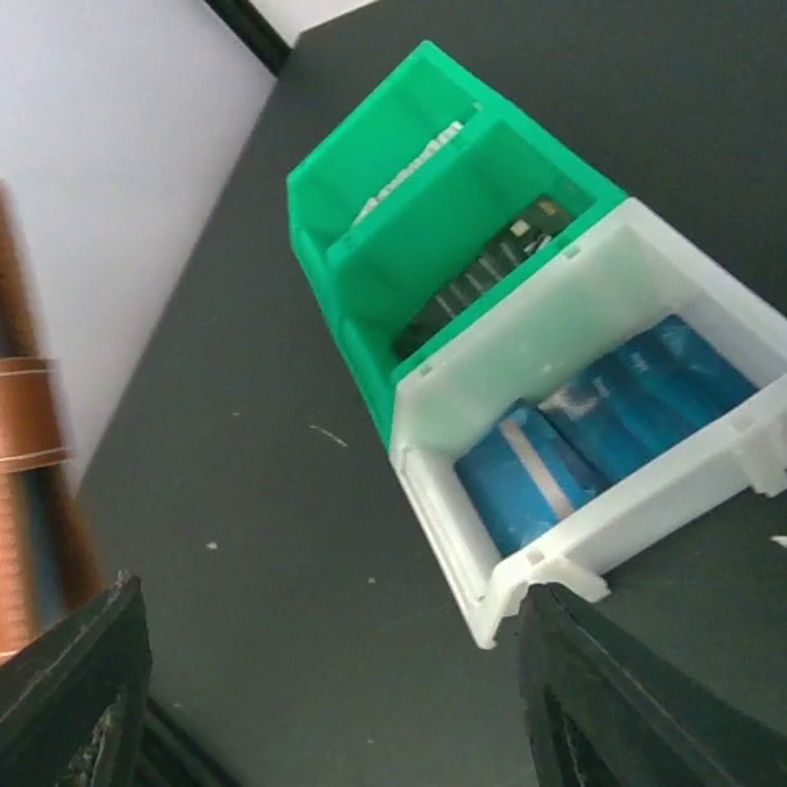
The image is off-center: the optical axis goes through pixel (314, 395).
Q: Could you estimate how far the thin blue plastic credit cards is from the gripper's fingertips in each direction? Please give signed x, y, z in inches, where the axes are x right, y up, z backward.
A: 5.6, 0.6, -9.0
